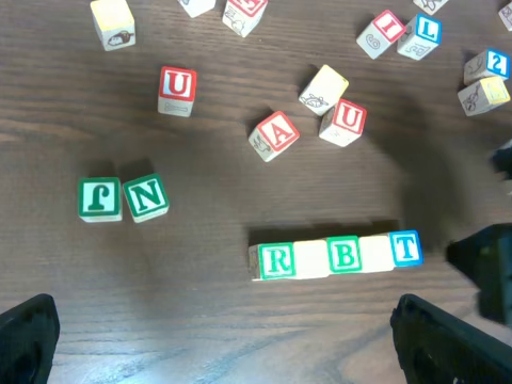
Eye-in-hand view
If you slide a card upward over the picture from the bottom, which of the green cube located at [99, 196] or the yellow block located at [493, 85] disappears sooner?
The green cube.
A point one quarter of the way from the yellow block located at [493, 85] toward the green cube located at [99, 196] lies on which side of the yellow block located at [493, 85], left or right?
Left.
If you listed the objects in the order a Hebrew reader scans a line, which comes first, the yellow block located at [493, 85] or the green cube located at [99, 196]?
The yellow block.
